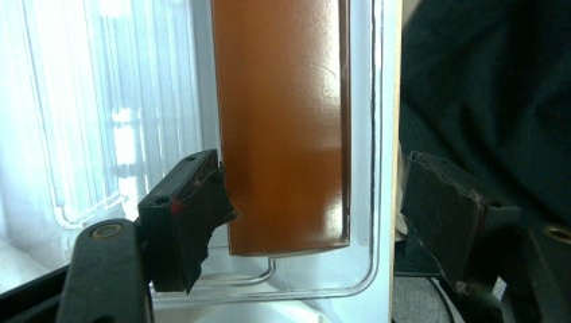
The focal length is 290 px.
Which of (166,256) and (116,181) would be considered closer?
(166,256)

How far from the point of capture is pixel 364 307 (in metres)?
0.19

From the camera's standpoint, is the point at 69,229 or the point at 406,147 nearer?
the point at 69,229

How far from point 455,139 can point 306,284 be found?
0.18 metres

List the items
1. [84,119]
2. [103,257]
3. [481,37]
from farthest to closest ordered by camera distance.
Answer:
[481,37] > [84,119] > [103,257]

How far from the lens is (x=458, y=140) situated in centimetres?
25.0

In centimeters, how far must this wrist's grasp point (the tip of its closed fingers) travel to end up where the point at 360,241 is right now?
9.2

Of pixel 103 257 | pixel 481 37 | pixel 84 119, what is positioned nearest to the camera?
pixel 103 257

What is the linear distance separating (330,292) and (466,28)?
0.24m

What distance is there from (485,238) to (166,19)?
0.569ft

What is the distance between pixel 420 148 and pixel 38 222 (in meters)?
0.29

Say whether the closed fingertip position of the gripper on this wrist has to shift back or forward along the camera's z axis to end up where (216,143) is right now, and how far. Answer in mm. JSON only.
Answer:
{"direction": "forward", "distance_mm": 58}

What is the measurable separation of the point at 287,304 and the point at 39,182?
16.4 centimetres

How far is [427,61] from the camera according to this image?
26.1 cm

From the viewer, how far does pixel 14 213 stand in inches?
6.46

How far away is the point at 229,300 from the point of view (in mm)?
185

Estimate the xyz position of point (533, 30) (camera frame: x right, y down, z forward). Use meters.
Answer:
(0.192, -0.100, 0.222)

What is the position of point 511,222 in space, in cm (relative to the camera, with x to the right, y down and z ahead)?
(5.4, 1.5, 6.9)

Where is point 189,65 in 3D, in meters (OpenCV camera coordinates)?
(-0.053, -0.054, 0.163)

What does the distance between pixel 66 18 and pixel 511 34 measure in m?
0.31

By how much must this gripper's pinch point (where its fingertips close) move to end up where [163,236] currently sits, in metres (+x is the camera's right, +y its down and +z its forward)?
(-0.040, 0.011, -0.043)

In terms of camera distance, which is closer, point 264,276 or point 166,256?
point 166,256

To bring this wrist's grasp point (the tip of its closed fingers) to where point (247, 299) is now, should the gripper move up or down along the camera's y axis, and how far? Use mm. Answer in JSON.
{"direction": "down", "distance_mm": 82}

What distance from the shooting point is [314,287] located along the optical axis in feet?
0.61

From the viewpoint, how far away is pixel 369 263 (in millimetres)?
187

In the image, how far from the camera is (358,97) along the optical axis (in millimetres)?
168

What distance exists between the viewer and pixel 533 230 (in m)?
0.07
